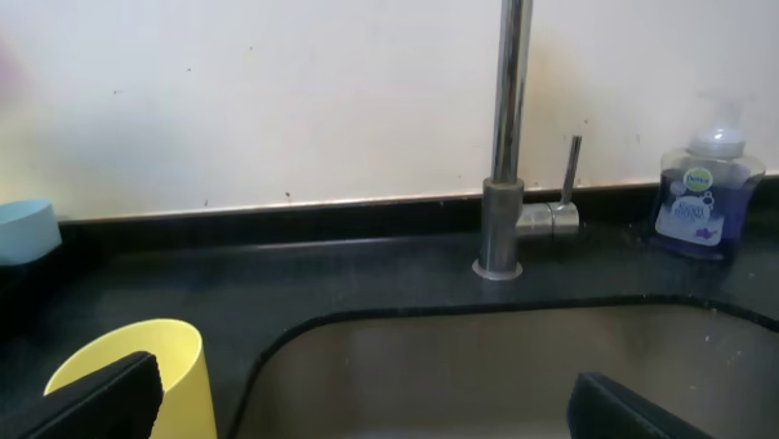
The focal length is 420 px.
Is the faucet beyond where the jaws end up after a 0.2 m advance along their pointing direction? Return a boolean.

True

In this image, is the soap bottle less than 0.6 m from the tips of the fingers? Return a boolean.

True

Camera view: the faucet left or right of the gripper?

Right.

